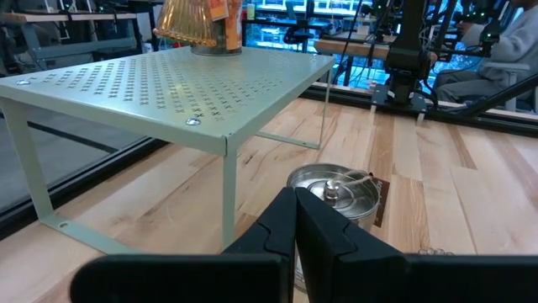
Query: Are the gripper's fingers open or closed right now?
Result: Closed, or nearly so
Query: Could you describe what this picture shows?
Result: A black gripper reaches over a wooden tabletop with a pale green perforated metal stand and a lidded metal pot, with workshop equipment in the background.
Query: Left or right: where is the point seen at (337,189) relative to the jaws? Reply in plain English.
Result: Confirmed: right.
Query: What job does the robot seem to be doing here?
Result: Possibly handling the metal pot
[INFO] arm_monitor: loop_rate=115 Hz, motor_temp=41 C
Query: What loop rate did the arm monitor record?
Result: 115 Hz
